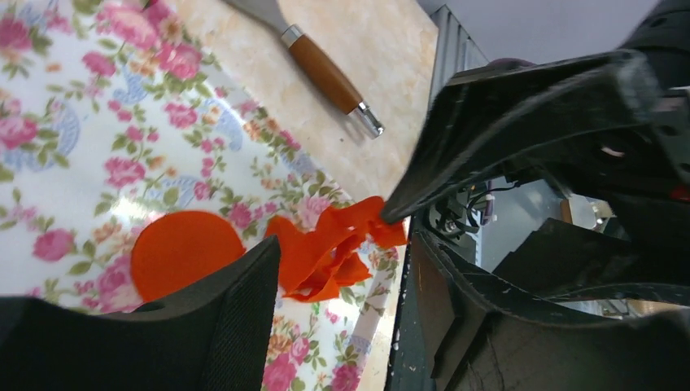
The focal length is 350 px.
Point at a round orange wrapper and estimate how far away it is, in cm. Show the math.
Pixel: (188, 244)
Endpoints: (132, 272), (229, 224)
Span in pixels = sqrt((229 - 132)**2 + (272 - 224)**2) = 108 px
Physical span ~ 6.0 cm
Distance from the camera = focal length * physical span / span in pixels = 350 * 6.0 / 108 = 19.4 cm
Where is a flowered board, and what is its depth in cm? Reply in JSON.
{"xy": [140, 140], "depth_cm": 20.9}
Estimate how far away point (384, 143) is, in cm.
37.7
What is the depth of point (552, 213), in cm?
65.5
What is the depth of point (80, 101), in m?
0.193
